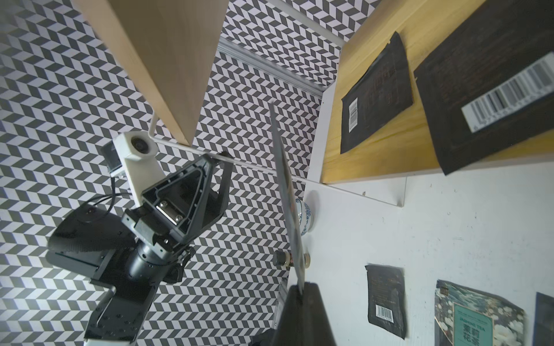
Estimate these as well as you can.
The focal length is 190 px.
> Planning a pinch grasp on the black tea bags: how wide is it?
2.4 inches or so.
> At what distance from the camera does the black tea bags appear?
The camera is 11.9 inches from the black tea bags.
